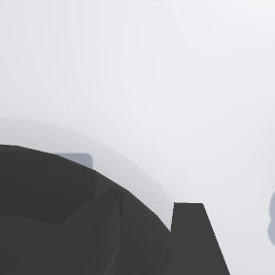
Would the surface at (27, 140) be more than 400mm from the camera in this shot? Write 1 for yes and 0 for no.

0

Work out how far the surface at (62, 159) is from the camera's viewpoint.

Looks like 213mm.

distance from camera to the surface at (268, 199)?

It's 226mm away.

